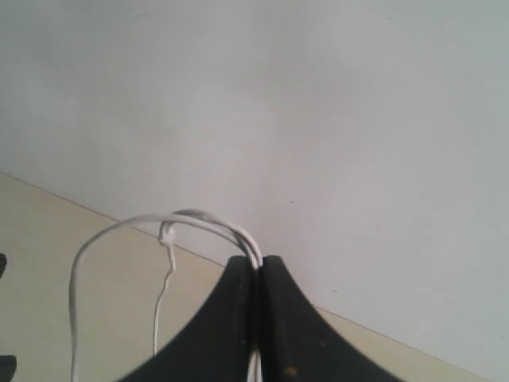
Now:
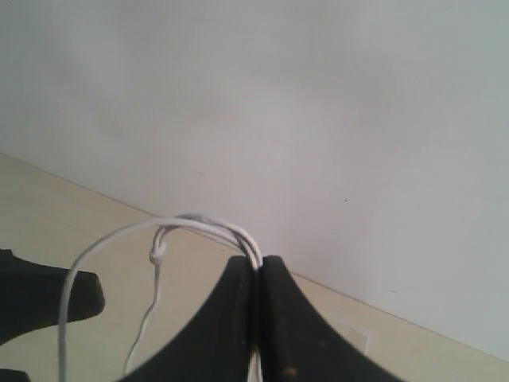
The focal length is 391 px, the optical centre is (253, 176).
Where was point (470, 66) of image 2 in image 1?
[406, 76]
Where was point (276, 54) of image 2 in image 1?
[225, 54]
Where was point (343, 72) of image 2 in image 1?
[290, 75]
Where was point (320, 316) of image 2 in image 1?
on the gripper
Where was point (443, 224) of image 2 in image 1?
[381, 226]
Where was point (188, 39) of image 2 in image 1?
[136, 34]
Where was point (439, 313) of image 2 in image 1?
[377, 313]
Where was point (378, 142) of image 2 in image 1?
[322, 146]
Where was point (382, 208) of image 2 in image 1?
[325, 210]
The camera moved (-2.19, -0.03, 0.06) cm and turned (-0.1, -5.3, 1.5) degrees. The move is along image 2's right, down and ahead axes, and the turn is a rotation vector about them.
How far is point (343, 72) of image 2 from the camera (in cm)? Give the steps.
In image 1: (290, 75)
Lens distortion: small
Corrected for the turn = (290, 75) rotated by (0.1, 5.3, -1.5) degrees = (324, 72)
Shift in x = 324 − 343 = -19 px
Pixels from centre = 324 − 253 = 71 px
Depth = (focal length × move right − pixels from centre × move ahead) / shift = (391 × (-2.19) − 71 × 0.06) / (-19) = (-856.29 − 4.26) / (-19) = -860.55 / (-19) = 45.3 cm
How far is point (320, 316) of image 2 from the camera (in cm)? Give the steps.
In image 1: it moves with the camera, so can't triangulate
Depth ≈ 8.4 cm
